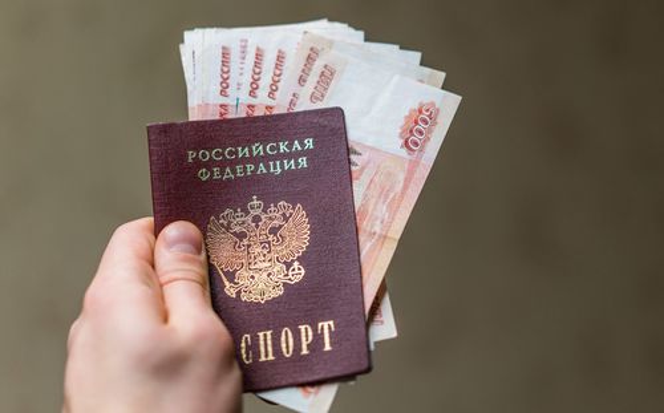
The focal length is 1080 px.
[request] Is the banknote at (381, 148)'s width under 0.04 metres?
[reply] no
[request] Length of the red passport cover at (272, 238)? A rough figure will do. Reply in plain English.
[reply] That's around 0.12 metres.
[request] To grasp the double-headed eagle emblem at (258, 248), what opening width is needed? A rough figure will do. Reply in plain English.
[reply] I'd put it at 0.05 metres.
